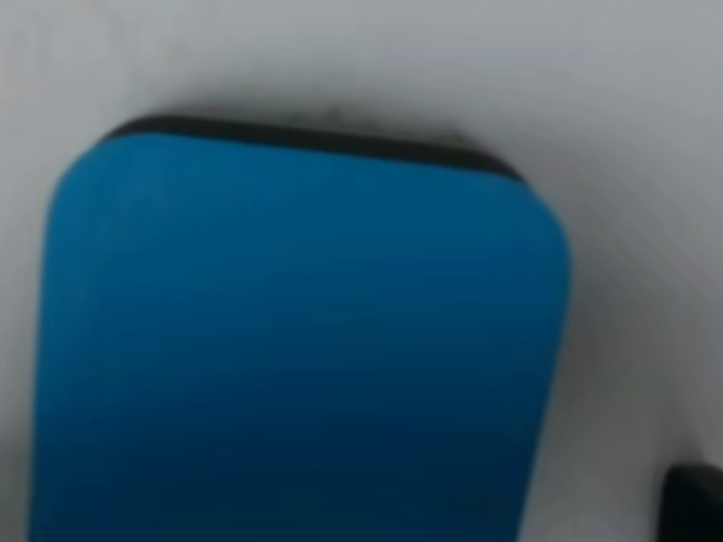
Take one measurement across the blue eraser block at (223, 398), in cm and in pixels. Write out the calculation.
Physical span ≈ 5.7 cm
Edge pixels: (35, 388), (542, 416)
Span in the image = √((542 − 35)² + (416 − 388)²) = 508 px
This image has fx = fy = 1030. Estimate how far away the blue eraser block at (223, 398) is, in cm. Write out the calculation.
Distance from the camera = focal length × physical span / span in the image = 1030 × 5.7 / 508 = 11.6 cm
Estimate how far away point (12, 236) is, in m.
0.129
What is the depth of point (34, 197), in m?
0.128
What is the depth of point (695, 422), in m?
0.134
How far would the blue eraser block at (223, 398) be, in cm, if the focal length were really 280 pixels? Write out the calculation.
Distance from the camera = focal length × physical span / span in the image = 280 × 5.7 / 508 = 3.1 cm
